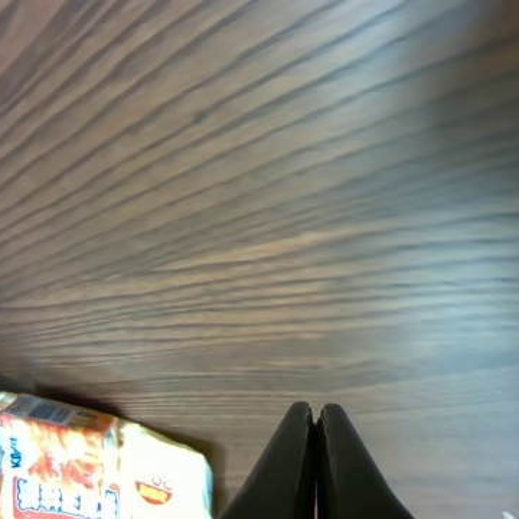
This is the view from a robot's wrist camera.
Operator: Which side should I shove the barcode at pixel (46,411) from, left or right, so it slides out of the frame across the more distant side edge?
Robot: Left
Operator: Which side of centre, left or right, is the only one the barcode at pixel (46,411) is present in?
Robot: Left
